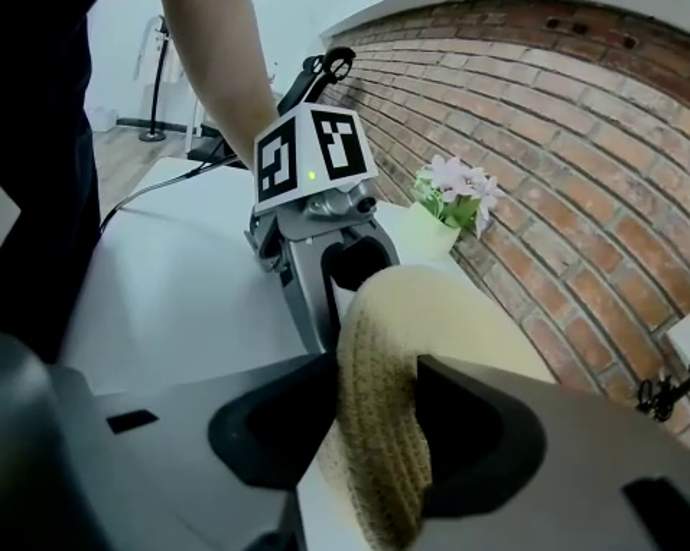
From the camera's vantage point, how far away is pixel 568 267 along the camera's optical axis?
26.9cm

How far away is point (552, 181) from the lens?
0.278m

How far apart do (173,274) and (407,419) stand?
276 millimetres

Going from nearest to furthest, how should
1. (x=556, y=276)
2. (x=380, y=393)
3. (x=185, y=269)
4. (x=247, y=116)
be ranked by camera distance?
(x=380, y=393), (x=247, y=116), (x=185, y=269), (x=556, y=276)

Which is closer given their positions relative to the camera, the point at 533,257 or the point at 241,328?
the point at 241,328

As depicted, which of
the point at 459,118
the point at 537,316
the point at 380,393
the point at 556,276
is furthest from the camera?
the point at 459,118

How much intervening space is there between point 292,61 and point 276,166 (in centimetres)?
225.0

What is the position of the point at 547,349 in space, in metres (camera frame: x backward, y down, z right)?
(-0.299, 0.151, 0.369)

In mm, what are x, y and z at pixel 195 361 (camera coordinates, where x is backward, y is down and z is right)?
(-186, 83, -142)

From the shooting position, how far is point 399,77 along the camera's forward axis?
0.661 meters

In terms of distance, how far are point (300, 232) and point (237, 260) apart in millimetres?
164

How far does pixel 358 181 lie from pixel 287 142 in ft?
0.204

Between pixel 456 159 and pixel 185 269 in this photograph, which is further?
pixel 456 159

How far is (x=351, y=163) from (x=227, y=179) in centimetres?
34.9

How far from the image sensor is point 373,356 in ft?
0.360

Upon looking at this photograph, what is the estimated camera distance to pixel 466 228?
1.488 ft

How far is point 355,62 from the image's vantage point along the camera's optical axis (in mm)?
1008

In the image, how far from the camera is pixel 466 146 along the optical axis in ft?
1.448

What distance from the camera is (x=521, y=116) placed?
0.305 m

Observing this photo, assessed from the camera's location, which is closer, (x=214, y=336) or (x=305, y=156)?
(x=305, y=156)

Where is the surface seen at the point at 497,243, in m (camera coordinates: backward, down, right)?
(-0.394, -0.064, 0.323)

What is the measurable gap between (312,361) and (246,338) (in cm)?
15.3

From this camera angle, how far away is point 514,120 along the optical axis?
0.322 m
